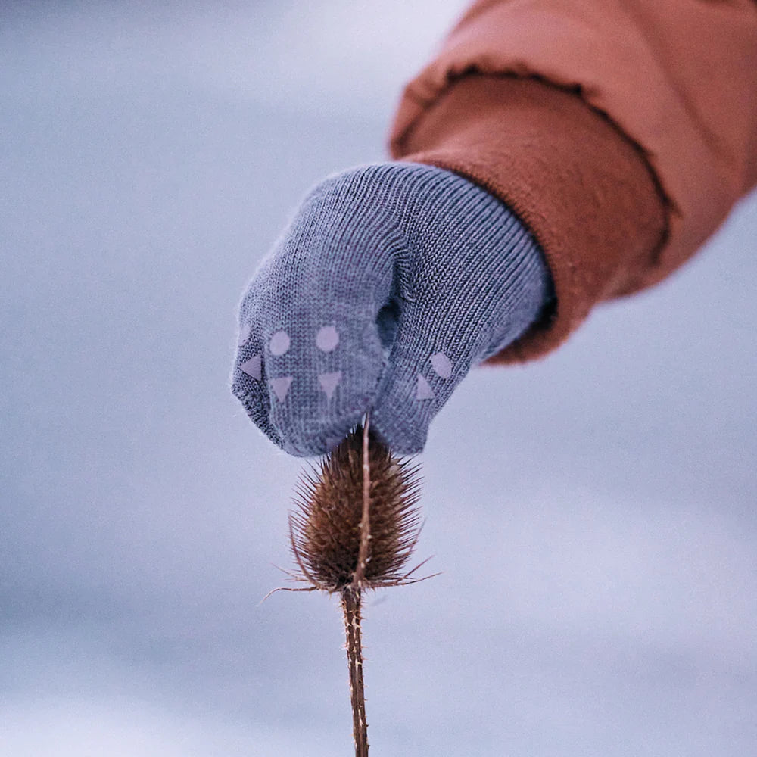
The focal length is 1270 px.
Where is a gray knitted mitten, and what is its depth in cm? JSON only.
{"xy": [381, 306], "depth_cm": 35.2}
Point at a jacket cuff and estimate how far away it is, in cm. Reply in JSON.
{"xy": [548, 188], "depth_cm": 37.2}
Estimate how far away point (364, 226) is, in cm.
34.5
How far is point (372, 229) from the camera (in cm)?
34.6
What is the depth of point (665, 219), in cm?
41.3
